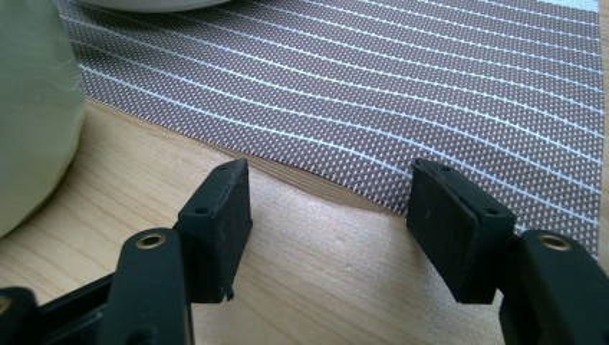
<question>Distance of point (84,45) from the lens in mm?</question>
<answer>153 millimetres</answer>
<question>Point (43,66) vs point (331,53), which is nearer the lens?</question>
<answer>point (43,66)</answer>
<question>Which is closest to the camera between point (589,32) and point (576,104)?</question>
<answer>point (576,104)</answer>
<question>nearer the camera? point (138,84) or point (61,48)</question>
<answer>point (61,48)</answer>
